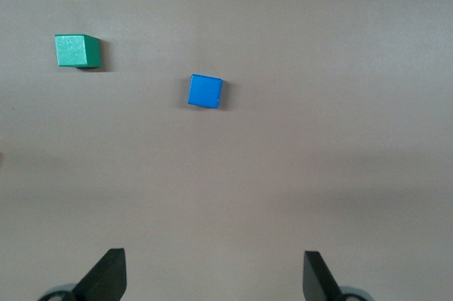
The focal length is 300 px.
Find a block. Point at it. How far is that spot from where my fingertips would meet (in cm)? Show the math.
Where the fingertips would meet: pixel (217, 258), depth ≈ 16.4 cm
Block: pixel (77, 51), depth ≈ 48.8 cm
Forward = object depth - fingertip depth = 48.8 - 16.4 = 32.4 cm
Right of the fingertips ≈ -24.9 cm
Down from the fingertips ≈ -21.7 cm
Straight-line distance = √(forward² + right² + down²) = √(32.4² + (-24.9)² + (-21.7)²) = 46.3 cm
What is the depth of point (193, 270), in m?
0.62
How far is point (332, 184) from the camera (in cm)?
57.8
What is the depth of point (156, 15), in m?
0.52
